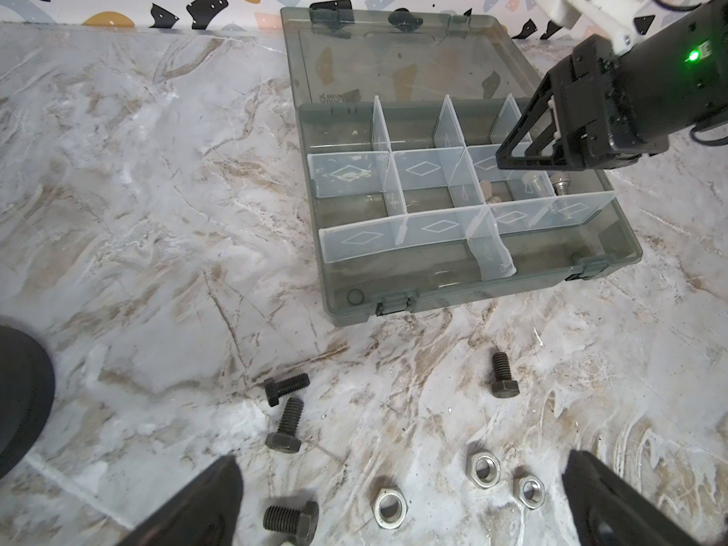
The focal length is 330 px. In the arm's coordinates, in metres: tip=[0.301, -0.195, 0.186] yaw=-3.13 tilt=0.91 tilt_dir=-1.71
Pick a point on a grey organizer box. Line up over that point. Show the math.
Grey organizer box: pixel (426, 238)
Spot straight below the gripper: (363, 454)
Error right in the picture ≈ 0.049 m
Error up in the picture ≈ 0.173 m
Picture right, in the arm's axes = (cos(yaw), sin(yaw)) = (cos(-3.13), sin(-3.13)) = (-1.000, -0.012)
Picture up, in the arm's axes = (-sin(yaw), cos(yaw)) = (0.012, -1.000)
Move = error right * picture right + error up * picture up = 0.049 * (-1.000, -0.012) + 0.173 * (0.012, -1.000) = (-0.047, -0.174) m
Goal = tip + move = (0.301, -0.195) + (-0.047, -0.174) = (0.254, -0.369) m
Distance to move = sqrt((-0.047)^2 + (-0.174)^2) = 0.180 m
Already lined up (within 0.02 m)? 0.180 >= 0.02, so no
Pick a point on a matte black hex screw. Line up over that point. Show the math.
Matte black hex screw: pixel (275, 389)
Spot straight below the gripper: (363, 454)
Error right in the picture ≈ -0.069 m
Error up in the picture ≈ 0.042 m
Picture right, in the arm's axes = (cos(yaw), sin(yaw)) = (cos(-3.13), sin(-3.13)) = (-1.000, -0.012)
Picture up, in the arm's axes = (-sin(yaw), cos(yaw)) = (0.012, -1.000)
Move = error right * picture right + error up * picture up = -0.069 * (-1.000, -0.012) + 0.042 * (0.012, -1.000) = (0.070, -0.041) m
Goal = tip + move = (0.301, -0.195) + (0.070, -0.041) = (0.371, -0.236) m
Distance to move = sqrt(0.070^2 + (-0.041)^2) = 0.081 m
Already lined up (within 0.02 m)? 0.081 >= 0.02, so no
